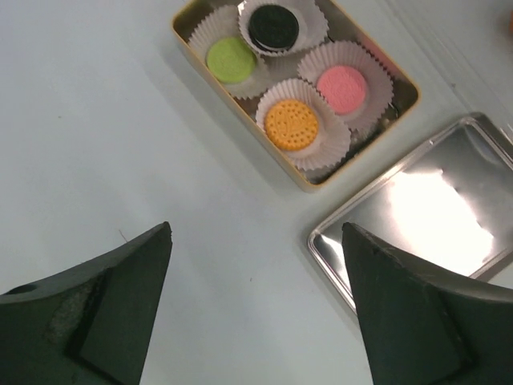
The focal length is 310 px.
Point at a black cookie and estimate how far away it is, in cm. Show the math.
Position in the image: (273, 28)
Edge pixels: (248, 28), (298, 28)
Span in the image = 298 - 248 = 50 px
True span ~ 4.5 cm
Distance = focal length * true span / span in the image = 310 * 4.5 / 50 = 27.9 cm
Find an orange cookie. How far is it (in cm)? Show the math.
Position in the image: (291, 122)
Edge pixels: (264, 125), (317, 125)
Span in the image = 317 - 264 = 53 px
True span ~ 4.7 cm
Distance = focal length * true span / span in the image = 310 * 4.7 / 53 = 27.5 cm
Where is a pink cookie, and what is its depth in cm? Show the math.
Position in the image: (341, 84)
Edge pixels: (330, 68), (359, 108)
Span in the image = sqrt((359 - 330)**2 + (108 - 68)**2) = 49 px
True span ~ 4.4 cm
Distance = focal length * true span / span in the image = 310 * 4.4 / 49 = 27.8 cm
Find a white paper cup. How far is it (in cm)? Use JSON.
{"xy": [220, 26], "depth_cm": 28.8}
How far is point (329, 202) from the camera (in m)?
0.284
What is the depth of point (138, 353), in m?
0.110
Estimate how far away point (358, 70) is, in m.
0.274
